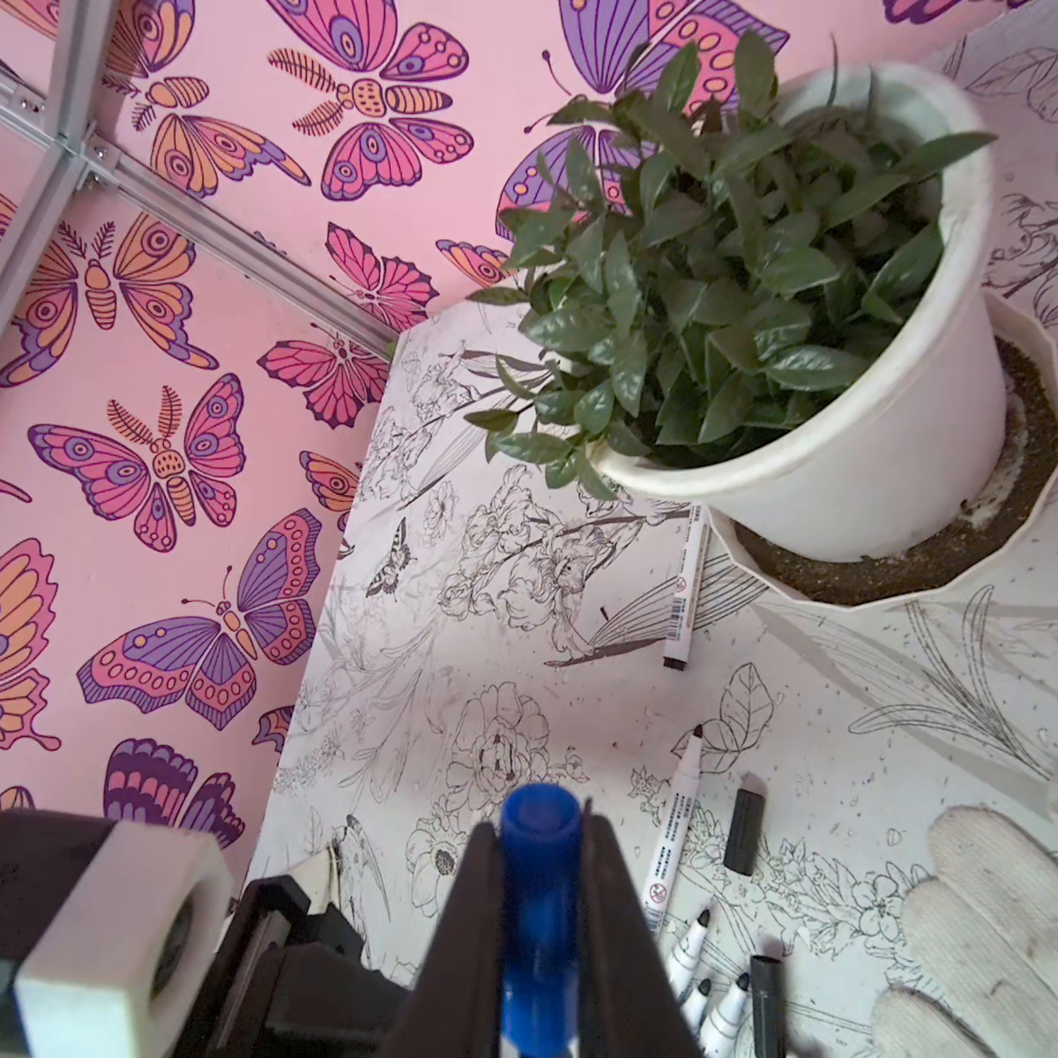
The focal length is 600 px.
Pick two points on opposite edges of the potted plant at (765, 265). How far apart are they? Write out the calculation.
Real span: about 15.0 cm
Endpoints: (700, 502), (819, 75)
Span in pixels = sqrt((819 - 700)^2 + (502 - 75)^2) = 443 px
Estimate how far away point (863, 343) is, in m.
0.196
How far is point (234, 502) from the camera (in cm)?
72.4
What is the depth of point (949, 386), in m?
0.205
